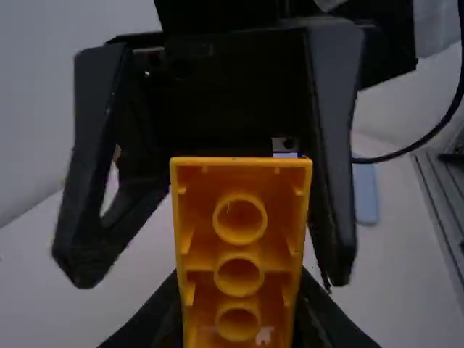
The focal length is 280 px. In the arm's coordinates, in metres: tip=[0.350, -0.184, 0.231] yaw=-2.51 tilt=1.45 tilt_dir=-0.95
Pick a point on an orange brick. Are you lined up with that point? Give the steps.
Orange brick: pixel (239, 250)
Where the gripper would land if lowered straight down: (239, 279)
Error right in the picture ≈ -0.003 m
Error up in the picture ≈ -0.011 m (measured parallel to the ground, though from here the point appears above the landing spot)
Picture right, in the arm's axes = (cos(yaw), sin(yaw)) = (cos(-2.51), sin(-2.51)) = (-0.807, -0.590)
Picture up, in the arm's axes = (-sin(yaw), cos(yaw)) = (0.590, -0.807)
Move = error right * picture right + error up * picture up = -0.003 * (-0.807, -0.590) + (-0.011) * (0.590, -0.807) = (-0.004, 0.011) m
Goal = tip + move = (0.350, -0.184) + (-0.004, 0.011) = (0.346, -0.173) m
Length of the move = sqrt((-0.004)^2 + 0.011^2) = 0.012 m
Lined up (within 0.02 m)? 0.012 < 0.02, so yes
